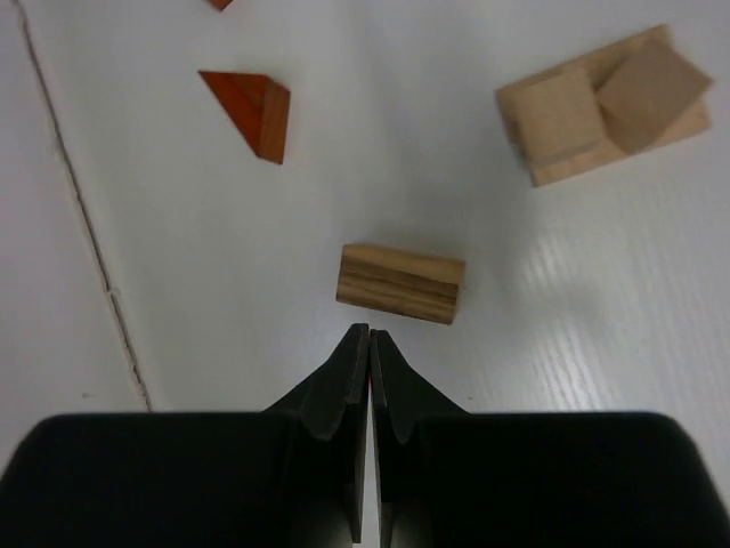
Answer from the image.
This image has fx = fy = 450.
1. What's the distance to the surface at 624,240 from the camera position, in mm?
215 mm
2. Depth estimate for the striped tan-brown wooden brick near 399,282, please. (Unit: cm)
21.7 cm
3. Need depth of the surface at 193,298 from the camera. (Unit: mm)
282 mm
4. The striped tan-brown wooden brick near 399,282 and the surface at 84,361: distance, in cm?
23.6 cm
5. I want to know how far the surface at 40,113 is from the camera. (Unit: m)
0.297 m
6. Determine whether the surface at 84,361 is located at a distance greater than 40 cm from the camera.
No
